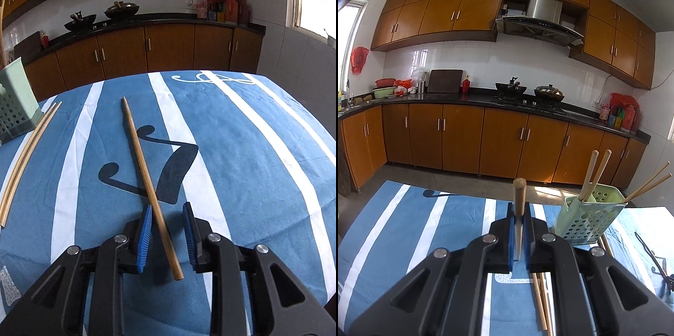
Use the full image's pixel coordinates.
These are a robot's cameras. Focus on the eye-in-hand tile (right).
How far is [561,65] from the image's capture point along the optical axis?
153.4 cm

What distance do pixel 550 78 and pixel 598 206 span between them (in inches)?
71.31

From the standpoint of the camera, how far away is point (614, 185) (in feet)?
5.466

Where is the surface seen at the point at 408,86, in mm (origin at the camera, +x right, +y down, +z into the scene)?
(-1260, -1017, 1529)

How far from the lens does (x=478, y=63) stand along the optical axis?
5.060 feet

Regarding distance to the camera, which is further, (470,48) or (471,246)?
(470,48)

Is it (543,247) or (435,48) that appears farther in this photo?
(435,48)

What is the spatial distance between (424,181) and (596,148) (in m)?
1.767

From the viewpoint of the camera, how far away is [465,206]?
396 millimetres

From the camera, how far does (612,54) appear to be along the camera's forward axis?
1.094 metres

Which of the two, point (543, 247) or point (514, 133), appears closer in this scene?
point (543, 247)

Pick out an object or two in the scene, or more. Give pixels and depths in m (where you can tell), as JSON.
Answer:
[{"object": "wooden chopstick", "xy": [519, 199]}, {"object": "green perforated holder", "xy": [590, 218], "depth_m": 0.274}]

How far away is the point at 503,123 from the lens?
134.1 cm

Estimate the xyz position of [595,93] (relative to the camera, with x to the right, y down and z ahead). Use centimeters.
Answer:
(115.2, -98.4, 166.6)

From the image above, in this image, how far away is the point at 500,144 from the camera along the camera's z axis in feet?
4.722

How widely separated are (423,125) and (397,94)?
74.0 centimetres

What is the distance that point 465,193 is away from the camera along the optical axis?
140.9cm

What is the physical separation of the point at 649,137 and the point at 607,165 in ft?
2.413
